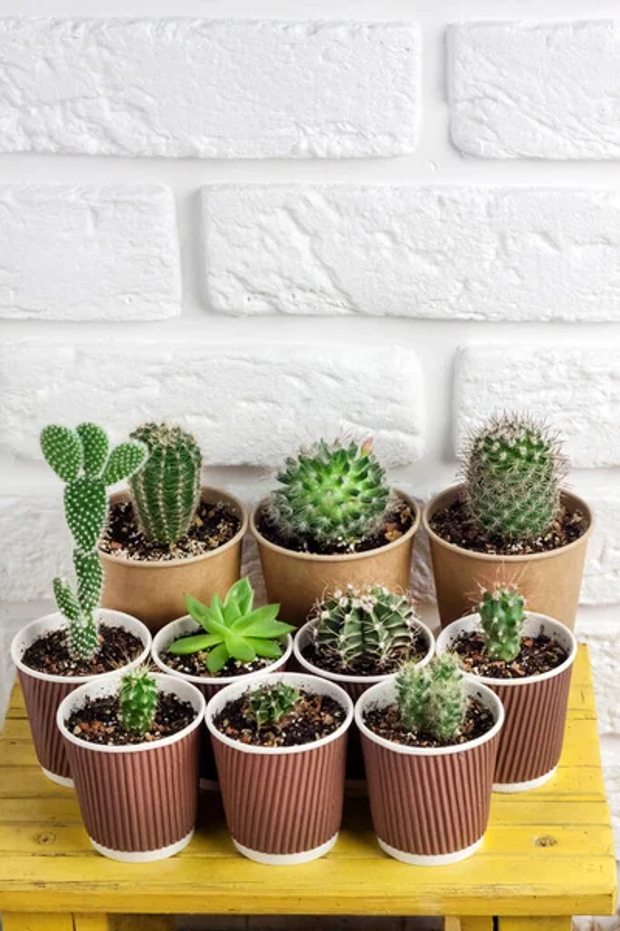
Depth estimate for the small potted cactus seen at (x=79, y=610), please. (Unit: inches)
35.1 inches
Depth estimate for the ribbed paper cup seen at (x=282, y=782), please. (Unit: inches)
33.0 inches
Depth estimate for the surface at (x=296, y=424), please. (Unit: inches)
38.8 inches
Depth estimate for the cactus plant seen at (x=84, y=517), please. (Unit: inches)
34.5 inches
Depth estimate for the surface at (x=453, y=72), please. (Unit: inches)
35.8 inches
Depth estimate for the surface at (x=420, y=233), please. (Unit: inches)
37.1 inches
